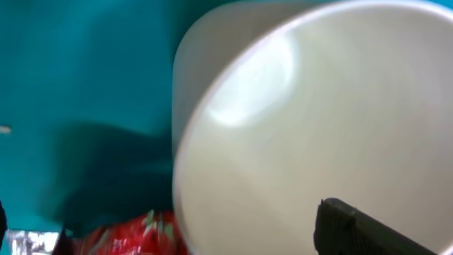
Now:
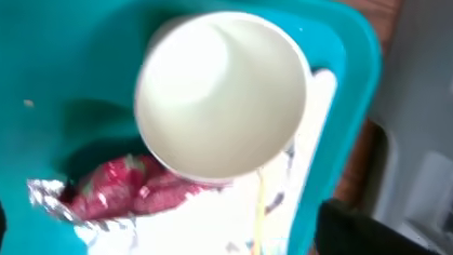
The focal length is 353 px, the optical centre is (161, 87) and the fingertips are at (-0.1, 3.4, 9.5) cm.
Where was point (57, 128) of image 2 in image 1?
[48, 163]
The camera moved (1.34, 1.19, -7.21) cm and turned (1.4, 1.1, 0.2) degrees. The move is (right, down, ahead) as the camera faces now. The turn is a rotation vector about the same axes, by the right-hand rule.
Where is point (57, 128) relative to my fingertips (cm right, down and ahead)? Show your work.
In image 1: (48, 163)
Lens distortion: small
Corrected for the turn = (48, 163) rotated by (-1.4, -1.1, -0.2) degrees = (40, 173)
Disparity in y = 173 - 128 = 45 px
Pixels from centre = 173 - 87 = 86 px
Depth = (focal length × move down - pixels from centre × move ahead) / disparity = (353 × 1.19 - 86 × (-7.21)) / 45 = (420.07 - (-620.06)) / 45 = 1040.13 / 45 = 23.1 cm
Right of the camera = (x - centre x) × depth / focal length = (57 - 161) × 23.1 / 353 = -6.8 cm
Down from the camera = (y - centre y) × depth / focal length = (128 - 87) × 23.1 / 353 = 2.7 cm
From the fingertips = (right, down, depth) - fingertips = (-6.8, 2.7, 23.1) - (-0.1, 3.4, 9.5) = (-6.7, -0.7, 13.6) cm
Between the fingers? no
